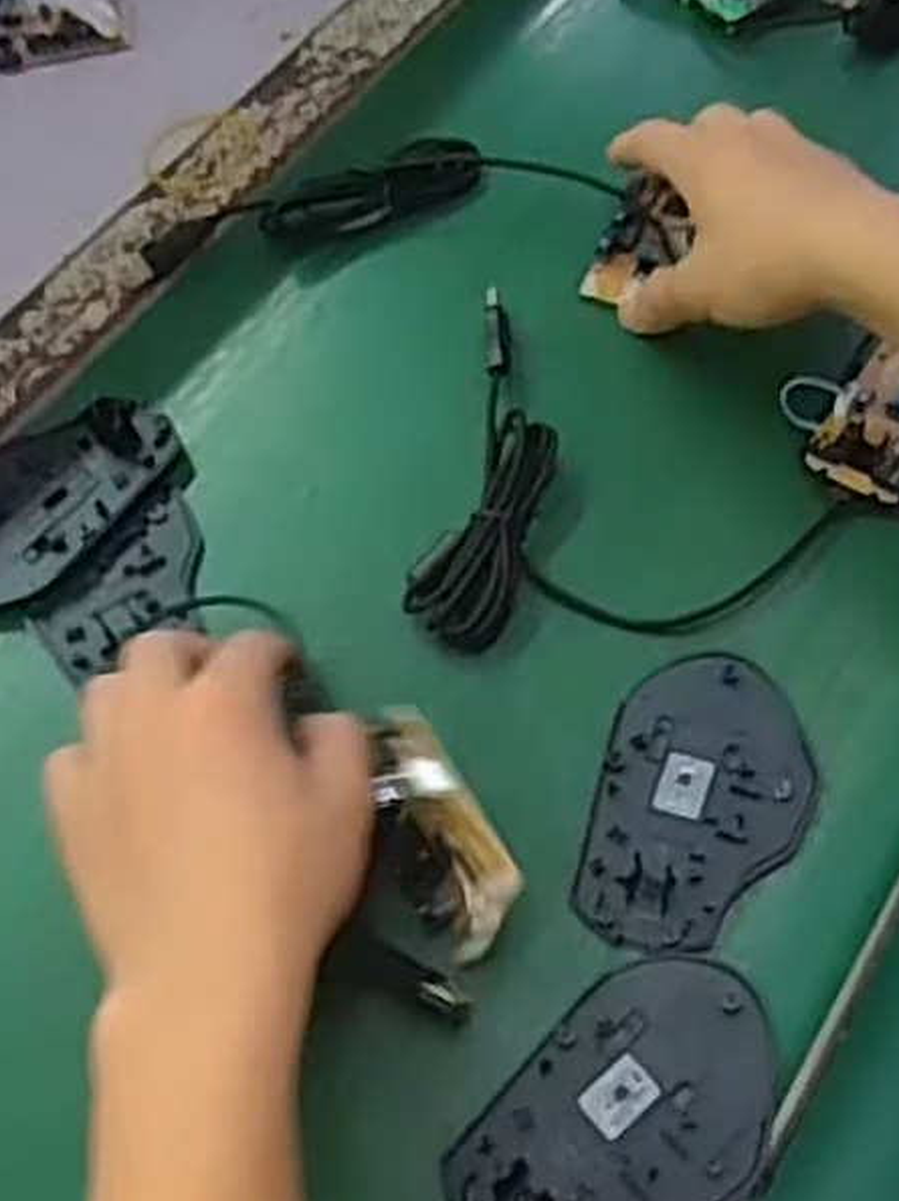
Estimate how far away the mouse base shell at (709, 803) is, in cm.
47.1
